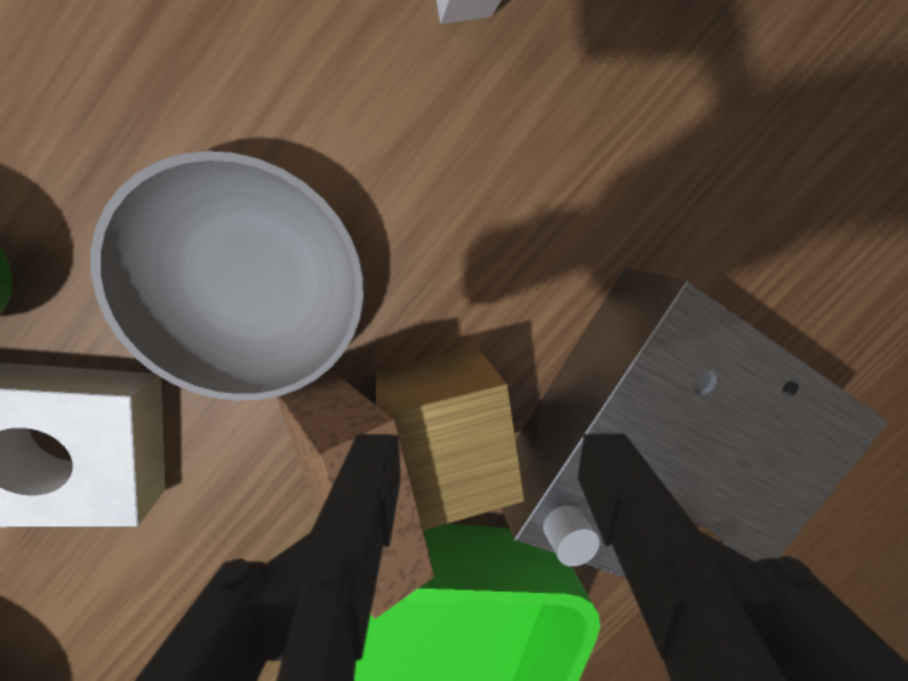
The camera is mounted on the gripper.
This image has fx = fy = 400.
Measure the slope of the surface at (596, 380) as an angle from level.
Around 90°
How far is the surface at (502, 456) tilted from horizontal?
Around 0°
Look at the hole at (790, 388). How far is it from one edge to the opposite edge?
Around 10 mm
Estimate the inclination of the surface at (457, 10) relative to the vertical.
Around 0°
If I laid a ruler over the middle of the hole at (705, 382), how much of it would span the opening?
Around 12 mm
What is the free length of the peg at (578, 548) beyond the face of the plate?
Around 16 mm
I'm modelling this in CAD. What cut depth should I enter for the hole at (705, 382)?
Around 3 mm
